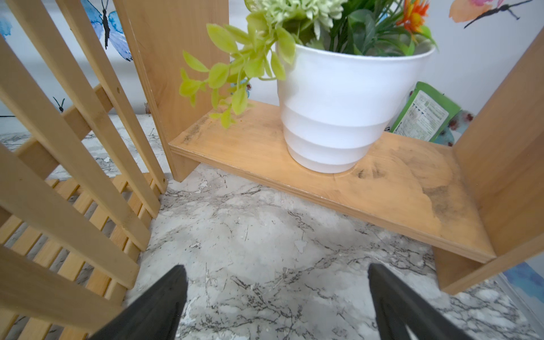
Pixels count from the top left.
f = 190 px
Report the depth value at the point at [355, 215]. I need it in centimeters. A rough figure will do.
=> 19 centimeters
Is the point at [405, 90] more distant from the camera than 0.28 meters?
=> nope
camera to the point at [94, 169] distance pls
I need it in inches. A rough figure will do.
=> 6 inches
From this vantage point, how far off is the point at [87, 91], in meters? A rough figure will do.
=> 0.16 meters
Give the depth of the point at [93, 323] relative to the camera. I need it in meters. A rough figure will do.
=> 0.15 meters
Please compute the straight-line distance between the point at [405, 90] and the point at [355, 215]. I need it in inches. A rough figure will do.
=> 4 inches
